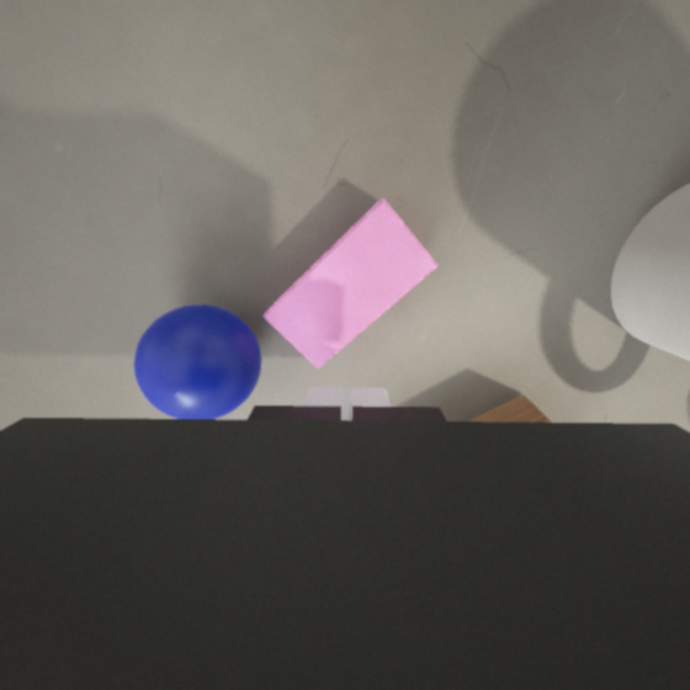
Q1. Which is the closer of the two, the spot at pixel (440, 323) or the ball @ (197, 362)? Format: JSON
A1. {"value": "ball @ (197, 362)"}

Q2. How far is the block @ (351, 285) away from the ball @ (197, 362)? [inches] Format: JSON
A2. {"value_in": 2.2}

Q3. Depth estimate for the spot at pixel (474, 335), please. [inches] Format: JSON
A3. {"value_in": 5.5}

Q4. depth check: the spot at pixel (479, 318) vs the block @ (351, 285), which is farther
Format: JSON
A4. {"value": "spot at pixel (479, 318)"}

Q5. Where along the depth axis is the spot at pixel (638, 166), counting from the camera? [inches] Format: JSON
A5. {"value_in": 4.6}

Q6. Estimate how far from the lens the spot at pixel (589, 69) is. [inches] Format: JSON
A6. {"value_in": 4.2}

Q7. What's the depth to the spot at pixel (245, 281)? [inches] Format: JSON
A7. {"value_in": 5.2}

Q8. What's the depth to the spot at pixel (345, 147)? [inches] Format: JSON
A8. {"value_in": 4.5}

